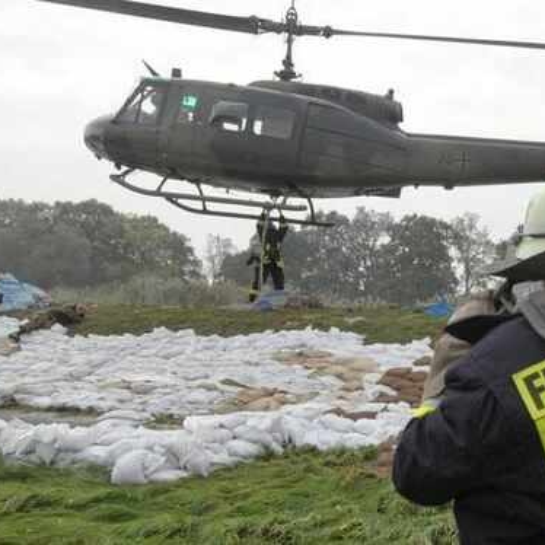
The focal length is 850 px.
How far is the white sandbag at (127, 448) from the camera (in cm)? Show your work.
Endpoints: (109, 454), (140, 439)
Actual span ~ 20.1 cm
Apparent span = sqrt((140 - 109)**2 + (454 - 439)**2) = 34 px
Depth = focal length * actual span / apparent span = 850 * 20.1 / 34 = 502.5 cm
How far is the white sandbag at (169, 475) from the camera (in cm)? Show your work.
Endpoints: (149, 475), (189, 475)
Actual span ~ 22.5 cm
Apparent span = 189 - 149 = 40 px
Depth = focal length * actual span / apparent span = 850 * 22.5 / 40 = 478.1 cm
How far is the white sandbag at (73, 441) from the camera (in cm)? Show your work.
Endpoints: (55, 445), (94, 435)
Actual span ~ 24.6 cm
Apparent span = sqrt((94 - 55)**2 + (445 - 435)**2) = 40 px
Depth = focal length * actual span / apparent span = 850 * 24.6 / 40 = 522.8 cm
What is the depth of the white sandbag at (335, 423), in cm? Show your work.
Endpoints: (317, 420), (352, 427)
Actual span ~ 24.5 cm
Apparent span = sqrt((352 - 317)**2 + (427 - 420)**2) = 36 px
Depth = focal length * actual span / apparent span = 850 * 24.5 / 36 = 578.5 cm
